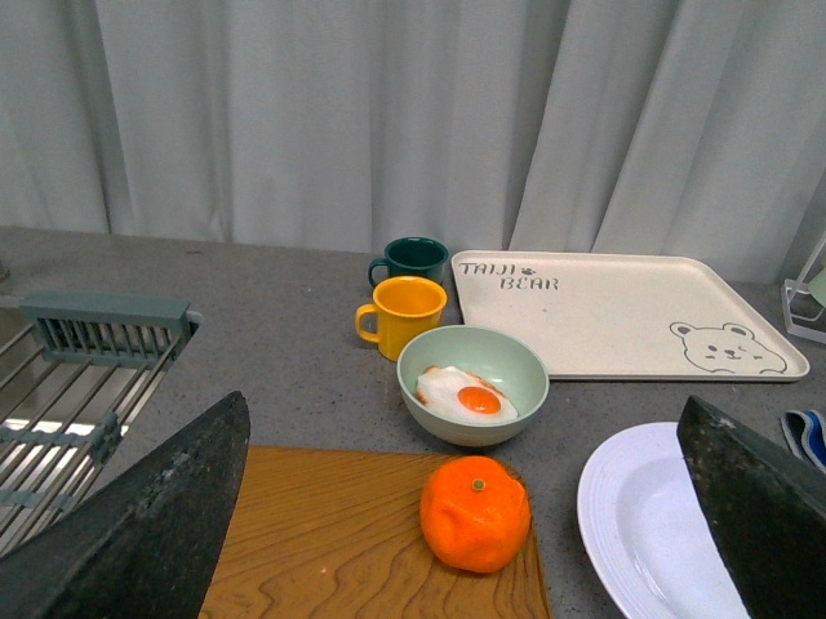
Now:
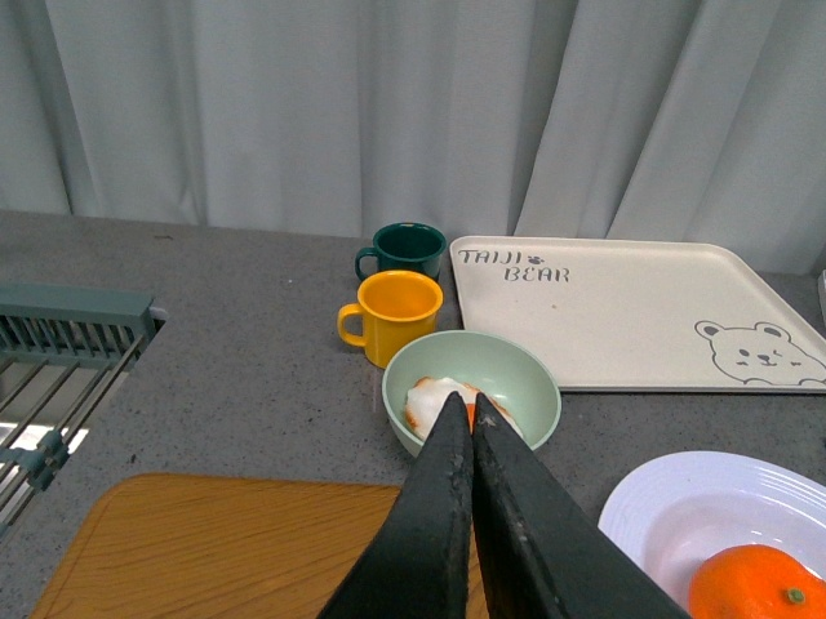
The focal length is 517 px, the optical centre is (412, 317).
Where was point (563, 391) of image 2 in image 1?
[552, 379]
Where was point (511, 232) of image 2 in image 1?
[506, 247]
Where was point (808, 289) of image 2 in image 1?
[772, 296]
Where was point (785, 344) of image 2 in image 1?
[749, 342]
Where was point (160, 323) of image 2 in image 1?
[195, 326]
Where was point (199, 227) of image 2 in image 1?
[225, 244]
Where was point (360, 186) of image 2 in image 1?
[371, 206]
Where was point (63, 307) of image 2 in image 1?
[111, 311]
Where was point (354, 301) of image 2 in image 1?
[369, 301]
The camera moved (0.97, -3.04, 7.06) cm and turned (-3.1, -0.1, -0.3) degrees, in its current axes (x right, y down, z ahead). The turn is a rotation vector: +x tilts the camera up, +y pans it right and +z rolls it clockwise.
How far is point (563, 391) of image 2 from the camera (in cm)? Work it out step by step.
Match in image 1: (552, 379)
Lens distortion: small
With the camera's turn undone = (552, 379) rotated by (3.1, 0.1, 0.3) degrees = (552, 352)
Disparity in y = 352 − 391 = -39 px
Pixels from centre = 352 − 317 = 35 px
Depth = (focal length × move down − pixels from centre × move ahead) ÷ disparity = (517 × (-3.04) − 35 × 7.06) ÷ (-39) = (-1571.68 − 247.1) ÷ (-39) = -1818.78 ÷ (-39) = 46.6 cm
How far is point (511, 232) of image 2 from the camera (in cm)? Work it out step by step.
Match in image 1: (506, 247)
Lens distortion: small
With the camera's turn undone = (506, 247) rotated by (3.1, 0.1, 0.3) degrees = (508, 219)
Disparity in y = 219 − 232 = -13 px
Pixels from centre = 219 − 317 = -98 px
Depth = (focal length × move down − pixels from centre × move ahead) ÷ disparity = (517 × (-3.04) − (-98) × 7.06) ÷ (-13) = (-1571.68 − (-691.88)) ÷ (-13) = -879.8 ÷ (-13) = 67.7 cm
